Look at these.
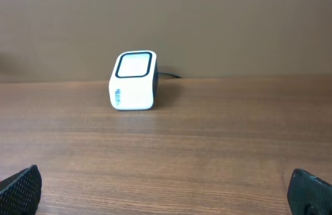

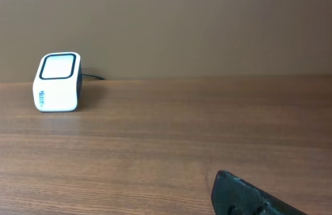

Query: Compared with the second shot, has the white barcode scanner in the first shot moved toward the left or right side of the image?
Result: right
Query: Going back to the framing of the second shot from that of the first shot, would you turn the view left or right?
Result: right
